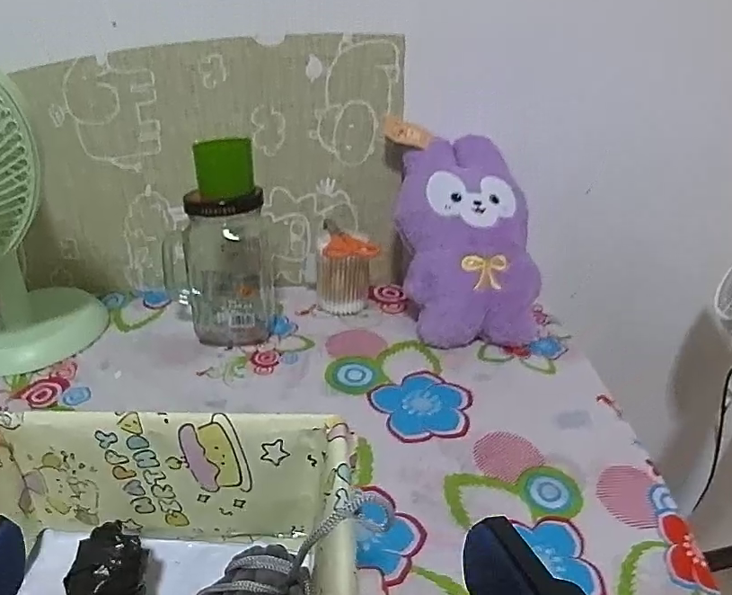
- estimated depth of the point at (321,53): 21.2 inches.
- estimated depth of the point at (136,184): 22.5 inches.
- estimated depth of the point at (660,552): 11.6 inches.
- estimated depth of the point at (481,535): 4.1 inches.
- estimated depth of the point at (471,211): 20.3 inches.
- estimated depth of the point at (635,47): 22.0 inches.
